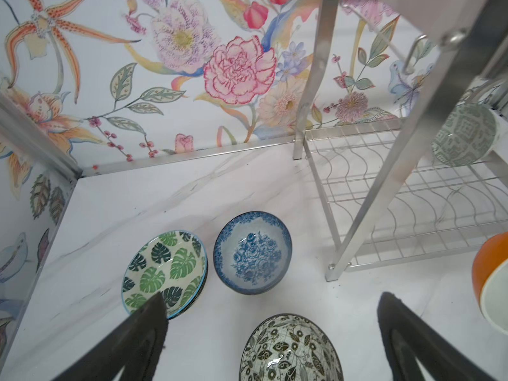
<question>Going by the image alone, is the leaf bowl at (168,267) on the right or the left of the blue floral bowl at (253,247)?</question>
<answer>left</answer>
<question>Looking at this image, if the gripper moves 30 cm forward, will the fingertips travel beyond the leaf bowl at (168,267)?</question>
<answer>yes</answer>
